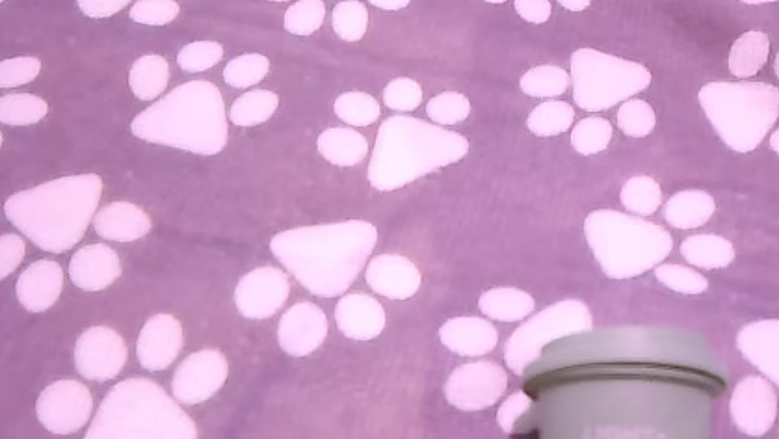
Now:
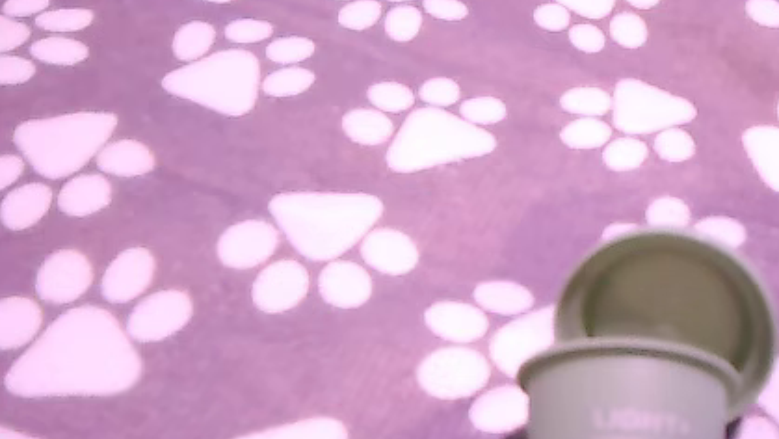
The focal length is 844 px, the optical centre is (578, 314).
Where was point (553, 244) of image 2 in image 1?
[541, 242]
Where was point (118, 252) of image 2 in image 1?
[143, 320]
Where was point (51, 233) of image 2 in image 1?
[73, 311]
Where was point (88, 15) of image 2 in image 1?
[34, 63]
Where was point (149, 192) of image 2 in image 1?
[155, 254]
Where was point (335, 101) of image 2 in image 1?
[305, 122]
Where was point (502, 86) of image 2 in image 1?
[461, 78]
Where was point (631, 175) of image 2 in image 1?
[600, 158]
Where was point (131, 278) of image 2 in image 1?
[163, 344]
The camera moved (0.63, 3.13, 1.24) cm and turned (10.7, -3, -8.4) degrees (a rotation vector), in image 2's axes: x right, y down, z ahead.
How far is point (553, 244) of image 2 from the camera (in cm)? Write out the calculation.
In image 1: (541, 242)
Lens distortion: small
Without the rotation = (541, 242) rotated by (-10.7, 3, 8.4) degrees = (585, 398)
Disparity in y = 398 - 244 = 154 px
Pixels from centre = 398 - 314 = 84 px
Depth = (focal length · move down - pixels from centre · move ahead) / disparity = (844 · 3.13 - 84 · 1.24) / 154 = (2641.72 - 104.16) / 154 = 2537.56 / 154 = 16.5 cm
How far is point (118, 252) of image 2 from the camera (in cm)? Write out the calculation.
In image 1: (143, 320)
Lens distortion: small
Without the rotation = (143, 320) rotated by (-10.7, 3, 8.4) degrees = (185, 417)
Disparity in y = 417 - 252 = 165 px
Pixels from centre = 417 - 314 = 103 px
Depth = (focal length · move down - pixels from centre · move ahead) / disparity = (844 · 3.13 - 103 · 1.24) / 165 = (2641.72 - 127.72) / 165 = 2514 / 165 = 15.2 cm
